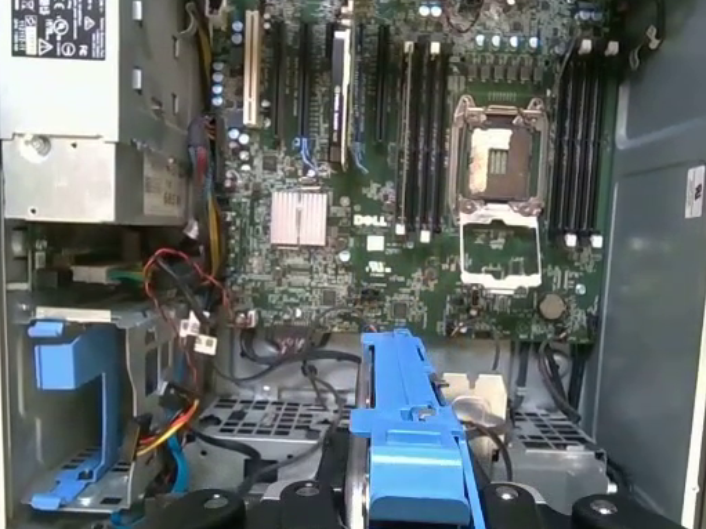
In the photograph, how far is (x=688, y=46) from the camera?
36.2 cm

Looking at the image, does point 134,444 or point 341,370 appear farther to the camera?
point 341,370

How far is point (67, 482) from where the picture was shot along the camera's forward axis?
34.4 centimetres

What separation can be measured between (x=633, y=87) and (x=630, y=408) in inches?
9.78

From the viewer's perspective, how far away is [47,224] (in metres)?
0.335

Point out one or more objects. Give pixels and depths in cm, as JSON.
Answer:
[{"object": "motherboard", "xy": [463, 158], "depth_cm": 44.5}]

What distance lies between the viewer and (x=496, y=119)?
445mm

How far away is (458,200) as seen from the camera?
1.456 ft

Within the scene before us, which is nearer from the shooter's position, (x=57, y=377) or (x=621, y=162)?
(x=57, y=377)

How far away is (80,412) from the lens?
0.394 meters

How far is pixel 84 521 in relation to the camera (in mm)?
317

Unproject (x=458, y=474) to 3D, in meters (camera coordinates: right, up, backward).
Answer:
(0.019, -0.039, -0.100)

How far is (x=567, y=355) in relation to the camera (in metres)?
0.473

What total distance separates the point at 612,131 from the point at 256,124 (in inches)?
11.35

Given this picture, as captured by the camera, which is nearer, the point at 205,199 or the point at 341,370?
the point at 205,199

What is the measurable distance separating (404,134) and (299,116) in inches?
3.32

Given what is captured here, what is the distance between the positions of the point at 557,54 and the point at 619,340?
231 millimetres

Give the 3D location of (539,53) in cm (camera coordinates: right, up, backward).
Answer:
(14.8, 16.8, -44.2)
